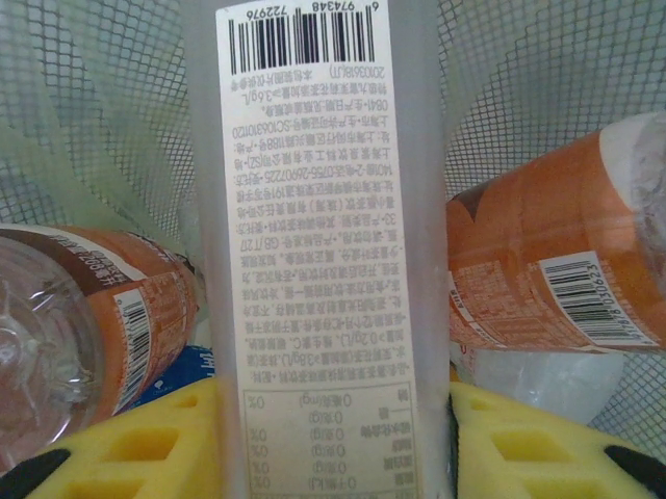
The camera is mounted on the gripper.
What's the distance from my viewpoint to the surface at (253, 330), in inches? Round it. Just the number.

3

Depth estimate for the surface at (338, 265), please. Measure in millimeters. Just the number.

73

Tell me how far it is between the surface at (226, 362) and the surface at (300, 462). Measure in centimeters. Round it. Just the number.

2

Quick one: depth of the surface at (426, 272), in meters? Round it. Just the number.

0.08

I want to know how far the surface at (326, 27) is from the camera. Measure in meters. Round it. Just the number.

0.07

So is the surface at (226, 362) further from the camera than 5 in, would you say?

nope

